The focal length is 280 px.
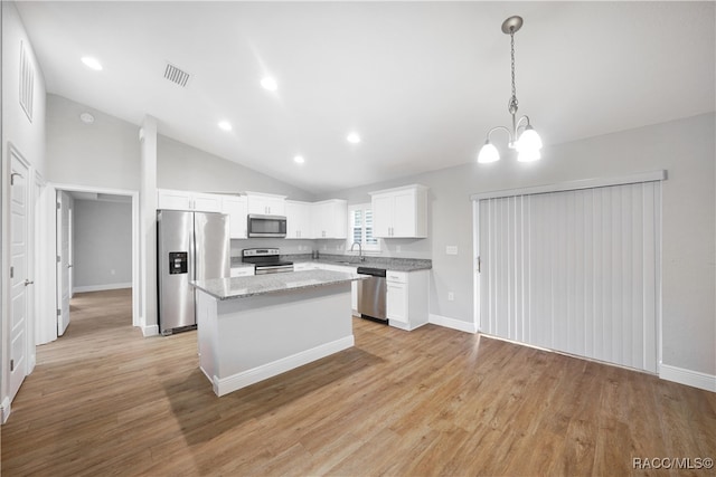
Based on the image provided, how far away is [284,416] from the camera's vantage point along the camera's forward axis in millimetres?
2180

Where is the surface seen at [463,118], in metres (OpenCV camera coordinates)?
(1.18, -1.34, 3.13)

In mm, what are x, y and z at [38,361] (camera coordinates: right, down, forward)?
(-3587, 1382, 3148)

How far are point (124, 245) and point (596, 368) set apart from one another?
10285mm

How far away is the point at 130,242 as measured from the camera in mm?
7938

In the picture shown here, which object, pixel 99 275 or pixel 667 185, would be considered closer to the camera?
pixel 667 185

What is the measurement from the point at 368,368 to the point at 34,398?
2.96m

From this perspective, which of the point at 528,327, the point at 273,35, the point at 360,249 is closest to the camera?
the point at 273,35

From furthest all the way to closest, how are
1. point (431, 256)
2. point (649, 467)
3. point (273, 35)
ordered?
point (431, 256), point (273, 35), point (649, 467)

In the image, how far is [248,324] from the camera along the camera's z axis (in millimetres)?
2617

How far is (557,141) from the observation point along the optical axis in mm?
3242

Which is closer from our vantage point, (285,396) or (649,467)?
(649,467)

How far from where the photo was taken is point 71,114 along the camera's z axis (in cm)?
399

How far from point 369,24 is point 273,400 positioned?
316cm

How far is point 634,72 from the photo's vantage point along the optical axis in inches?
88.4

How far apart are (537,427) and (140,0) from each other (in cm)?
447

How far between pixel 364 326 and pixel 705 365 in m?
3.55

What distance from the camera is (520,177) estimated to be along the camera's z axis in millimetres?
3576

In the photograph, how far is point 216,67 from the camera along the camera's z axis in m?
2.89

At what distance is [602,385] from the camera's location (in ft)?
8.56

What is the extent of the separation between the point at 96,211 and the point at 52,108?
4.57m

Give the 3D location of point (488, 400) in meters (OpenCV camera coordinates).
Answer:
(1.11, 1.38, 2.38)
